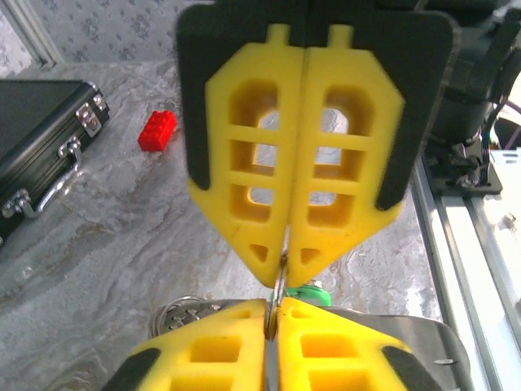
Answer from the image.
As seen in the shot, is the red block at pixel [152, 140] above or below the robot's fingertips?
Above
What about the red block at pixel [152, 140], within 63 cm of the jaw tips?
Yes
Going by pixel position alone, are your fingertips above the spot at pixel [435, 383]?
Yes
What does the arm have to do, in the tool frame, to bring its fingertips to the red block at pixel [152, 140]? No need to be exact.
Left by 0.15 m / down by 0.04 m / forward by 0.34 m
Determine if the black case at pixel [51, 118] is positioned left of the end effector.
Yes
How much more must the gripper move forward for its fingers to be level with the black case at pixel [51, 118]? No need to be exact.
0.32 m
